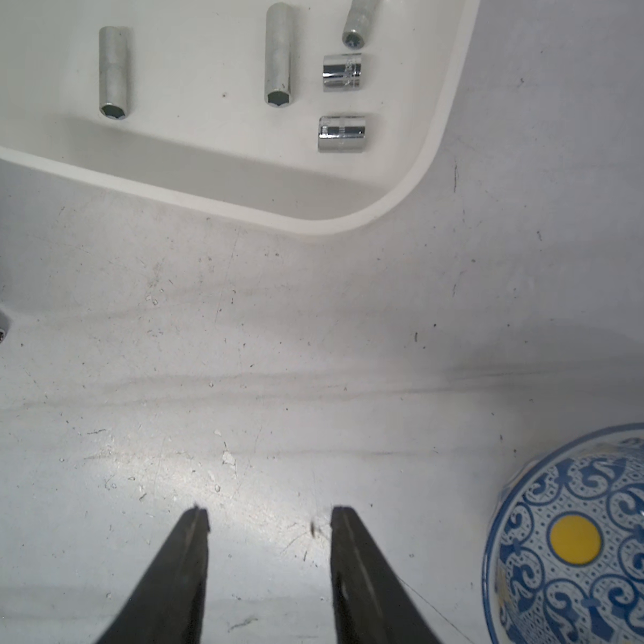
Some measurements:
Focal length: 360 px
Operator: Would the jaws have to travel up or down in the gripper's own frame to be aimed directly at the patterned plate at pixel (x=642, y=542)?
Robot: To aim directly at the patterned plate at pixel (x=642, y=542), the end effector must shift, in its own frame, down.
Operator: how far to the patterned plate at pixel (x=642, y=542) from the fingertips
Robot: About 0.198 m from the patterned plate at pixel (x=642, y=542).
